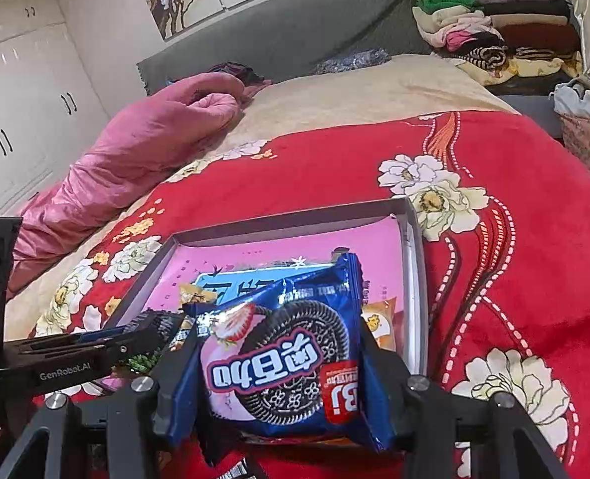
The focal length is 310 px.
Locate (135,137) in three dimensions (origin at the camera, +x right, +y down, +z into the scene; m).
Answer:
(-0.437, -0.284, 0.730)

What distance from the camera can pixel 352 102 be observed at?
802 mm

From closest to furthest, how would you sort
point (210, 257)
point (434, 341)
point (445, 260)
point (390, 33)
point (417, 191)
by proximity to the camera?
point (434, 341), point (445, 260), point (417, 191), point (210, 257), point (390, 33)

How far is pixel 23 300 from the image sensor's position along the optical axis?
1.747 ft

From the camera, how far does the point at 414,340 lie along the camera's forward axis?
0.614 ft

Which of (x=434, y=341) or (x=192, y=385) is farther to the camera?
(x=434, y=341)

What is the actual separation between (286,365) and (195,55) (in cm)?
242.8

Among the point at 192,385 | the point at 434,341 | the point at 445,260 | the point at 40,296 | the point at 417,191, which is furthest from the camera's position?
the point at 40,296

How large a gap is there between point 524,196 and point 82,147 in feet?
9.922

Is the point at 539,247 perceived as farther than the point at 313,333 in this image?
Yes

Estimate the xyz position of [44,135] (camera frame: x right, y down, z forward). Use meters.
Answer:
(-2.102, -0.903, 1.827)

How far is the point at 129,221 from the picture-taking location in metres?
0.569

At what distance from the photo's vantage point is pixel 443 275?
0.750 feet

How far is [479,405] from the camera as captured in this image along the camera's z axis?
6.8 cm

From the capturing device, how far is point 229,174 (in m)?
0.570

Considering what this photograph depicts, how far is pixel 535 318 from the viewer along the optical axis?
0.164 m

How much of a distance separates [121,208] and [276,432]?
0.814 metres

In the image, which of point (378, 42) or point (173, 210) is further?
point (378, 42)

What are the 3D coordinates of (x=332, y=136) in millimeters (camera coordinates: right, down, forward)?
(75, -203, 576)

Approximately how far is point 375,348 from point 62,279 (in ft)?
2.295

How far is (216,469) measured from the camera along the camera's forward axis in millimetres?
159

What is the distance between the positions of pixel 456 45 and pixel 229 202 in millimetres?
1427
